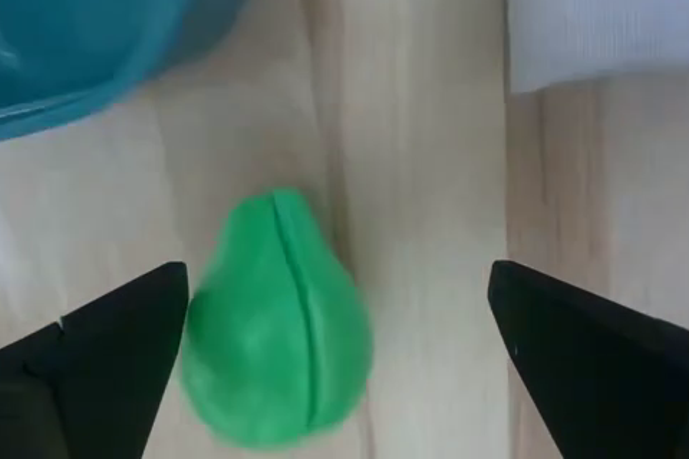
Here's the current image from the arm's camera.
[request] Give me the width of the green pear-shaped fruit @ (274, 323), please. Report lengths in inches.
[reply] 1.9 inches.
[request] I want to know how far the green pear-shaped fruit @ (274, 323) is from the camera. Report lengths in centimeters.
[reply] 10.6 centimeters.
